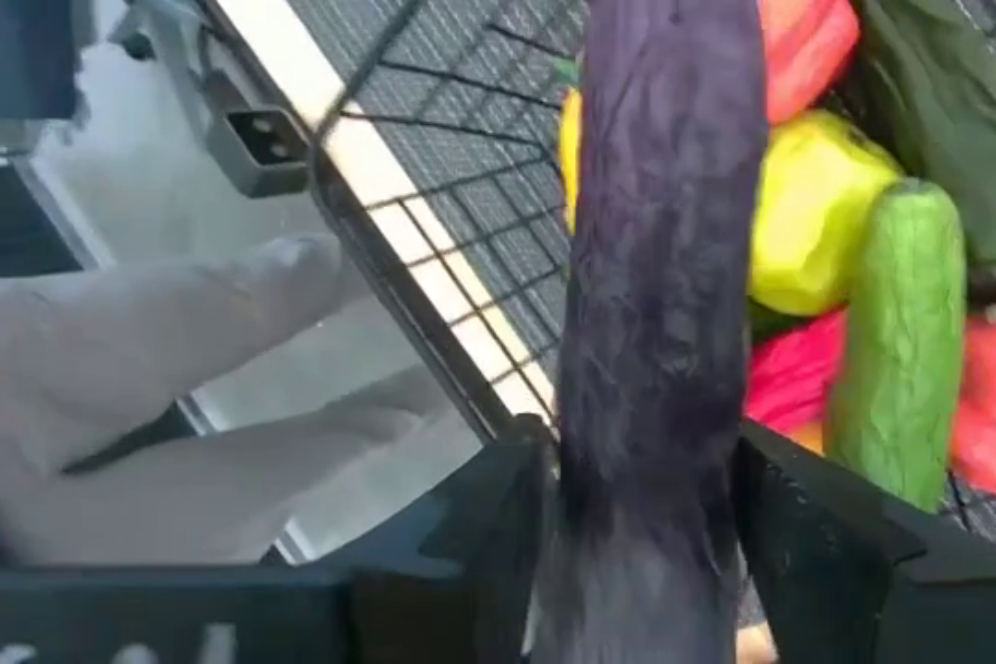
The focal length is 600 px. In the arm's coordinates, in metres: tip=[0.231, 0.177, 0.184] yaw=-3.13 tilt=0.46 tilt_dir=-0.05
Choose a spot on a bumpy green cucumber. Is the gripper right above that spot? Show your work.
Bumpy green cucumber: at (895, 342)
Where the gripper would land: (642, 437)
Offset right in the image ≈ 0.042 m
Offset up in the image ≈ -0.006 m (as if seen from straight overhead; perspective puts the point's pixel above the landing spot)
Image right, in the arm's axes = (cos(yaw), sin(yaw)) = (cos(-3.13), sin(-3.13)) = (-1.000, -0.012)
Image up, in the arm's axes = (-sin(yaw), cos(yaw)) = (0.012, -1.000)
Move = offset right × image right + offset up × image up = 0.042 × (-1.000, -0.012) + (-0.006) × (0.012, -1.000) = (-0.042, 0.005) m
New position = tip + move = (0.231, 0.177) + (-0.042, 0.005) = (0.189, 0.182) m
Length of the move = √((-0.042)² + 0.005²) = 0.042 m
Lined up (within 0.02 m)? 0.042 ≥ 0.02, so no
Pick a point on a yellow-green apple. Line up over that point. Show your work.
Yellow-green apple: at (812, 214)
Where the gripper would land: (642, 437)
Offset right in the image ≈ 0.011 m
Offset up in the image ≈ 0.026 m
Image right, in the arm's axes = (cos(yaw), sin(yaw)) = (cos(-3.13), sin(-3.13)) = (-1.000, -0.012)
Image up, in the arm's axes = (-sin(yaw), cos(yaw)) = (0.012, -1.000)
Move = offset right × image right + offset up × image up = 0.011 × (-1.000, -0.012) + 0.026 × (0.012, -1.000) = (-0.011, -0.026) m
New position = tip + move = (0.231, 0.177) + (-0.011, -0.026) = (0.220, 0.151) m
Length of the move = √((-0.011)² + (-0.026)²) = 0.028 m
Lined up to begin with (within 0.02 m)? 0.028 ≥ 0.02, so no
